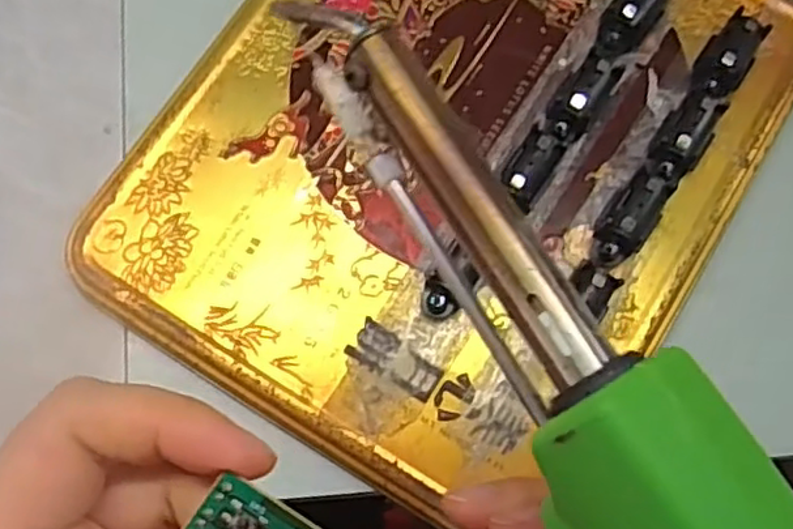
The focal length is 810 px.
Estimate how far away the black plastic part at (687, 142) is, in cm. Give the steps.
Edge pixels: (709, 96), (657, 175)
True size ~ 3.3 cm
Size in pixels = sqrt((709 - 657)**2 + (175 - 96)**2) = 95 px
Depth = focal length * true size / size in pixels = 810 * 3.3 / 95 = 28.1 cm
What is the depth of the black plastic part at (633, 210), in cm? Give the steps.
Edge pixels: (665, 170), (600, 266)
True size ~ 4.0 cm
Size in pixels = sqrt((665 - 600)**2 + (266 - 170)**2) = 116 px
Depth = focal length * true size / size in pixels = 810 * 4.0 / 116 = 27.9 cm
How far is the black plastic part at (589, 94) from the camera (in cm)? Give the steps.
Edge pixels: (607, 61), (552, 136)
True size ~ 3.3 cm
Size in pixels = sqrt((607 - 552)**2 + (136 - 61)**2) = 93 px
Depth = focal length * true size / size in pixels = 810 * 3.3 / 93 = 28.7 cm
